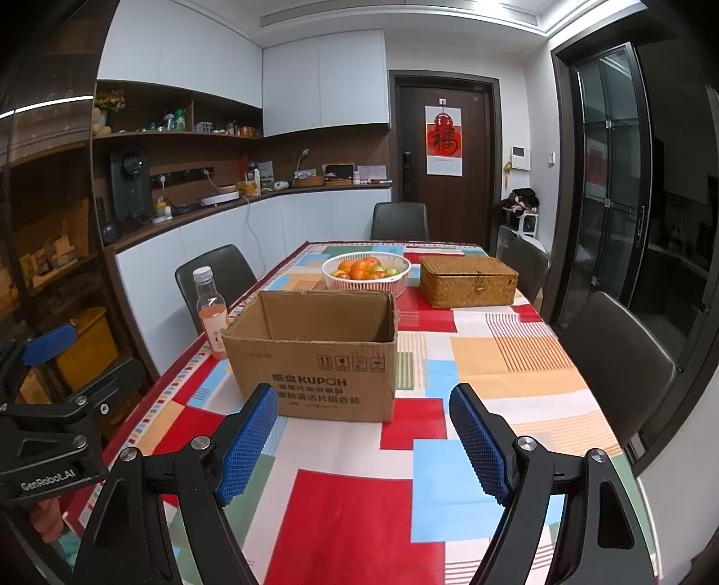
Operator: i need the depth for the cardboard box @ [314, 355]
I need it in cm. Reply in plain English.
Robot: The depth of the cardboard box @ [314, 355] is 33.4 centimetres.
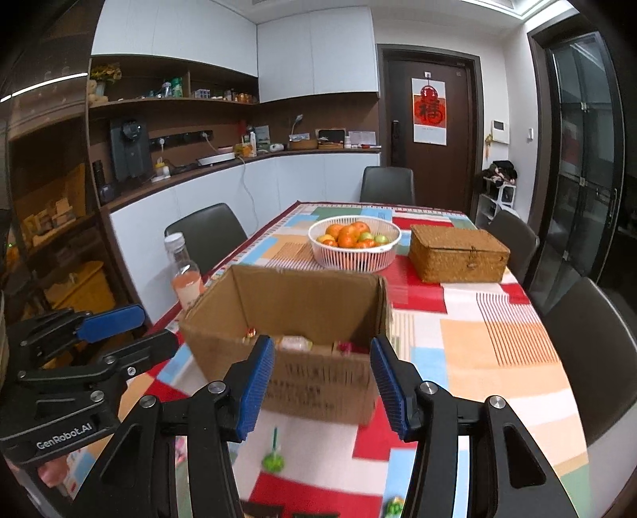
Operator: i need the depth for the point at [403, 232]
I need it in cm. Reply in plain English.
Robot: The depth of the point at [403, 232] is 84.4 centimetres.
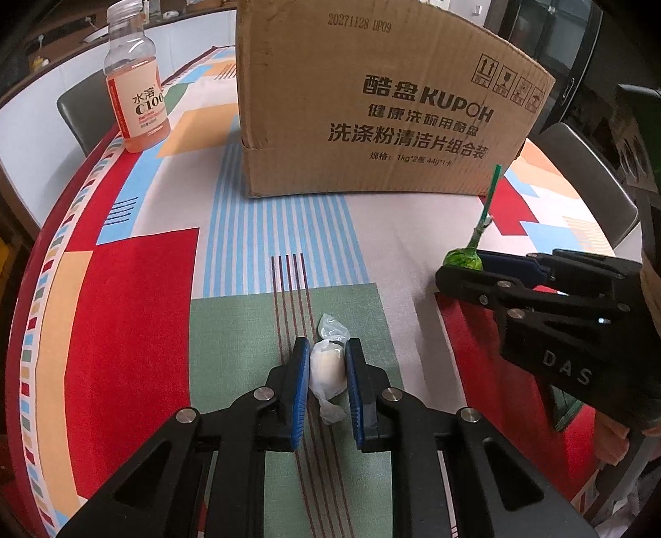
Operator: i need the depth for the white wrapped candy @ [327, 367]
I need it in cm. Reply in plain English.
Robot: The depth of the white wrapped candy @ [327, 367] is 11.0 centimetres.
